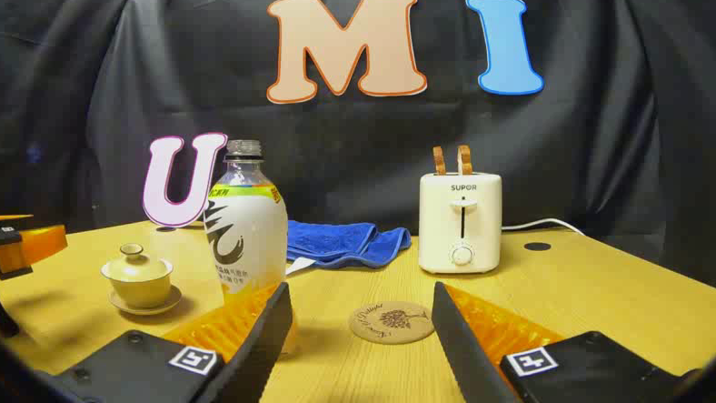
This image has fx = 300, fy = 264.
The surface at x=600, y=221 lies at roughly 0.53 metres from the camera.
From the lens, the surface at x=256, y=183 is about 0.21 metres away.
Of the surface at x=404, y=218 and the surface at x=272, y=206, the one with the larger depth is the surface at x=404, y=218.
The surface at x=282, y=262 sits 0.22 metres from the camera.
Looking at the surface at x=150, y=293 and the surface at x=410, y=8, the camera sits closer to the surface at x=150, y=293.
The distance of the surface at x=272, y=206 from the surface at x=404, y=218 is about 0.51 metres.
